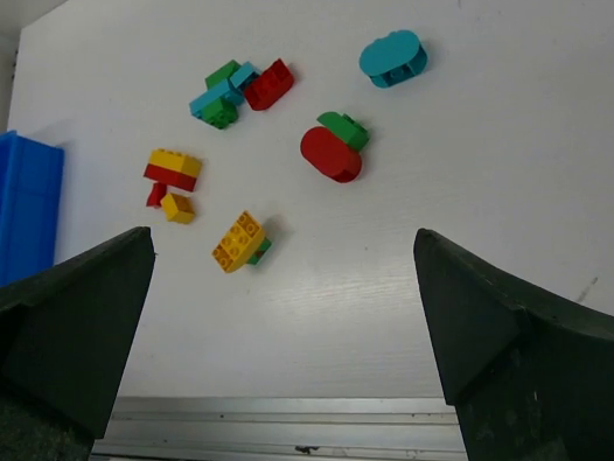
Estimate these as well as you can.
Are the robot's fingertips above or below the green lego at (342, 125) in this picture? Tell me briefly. In the picture, the robot's fingertips are below the green lego at (342, 125).
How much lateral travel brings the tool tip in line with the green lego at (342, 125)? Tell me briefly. Best guess: 0.047 metres to the right.
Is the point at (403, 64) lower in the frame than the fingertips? No.
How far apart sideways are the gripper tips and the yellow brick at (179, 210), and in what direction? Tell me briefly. About 0.141 metres to the left.
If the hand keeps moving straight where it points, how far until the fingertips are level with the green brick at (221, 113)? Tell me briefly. 0.341 metres ahead.
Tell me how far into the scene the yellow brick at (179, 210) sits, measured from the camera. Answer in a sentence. The camera is 0.553 metres from the yellow brick at (179, 210).
